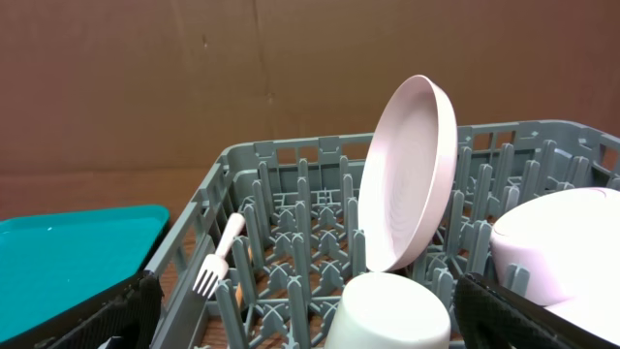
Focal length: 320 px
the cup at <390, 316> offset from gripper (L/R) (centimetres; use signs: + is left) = -4.2
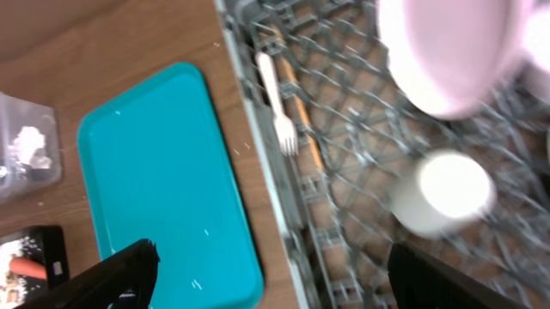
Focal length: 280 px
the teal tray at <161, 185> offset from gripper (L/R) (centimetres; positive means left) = 19.6
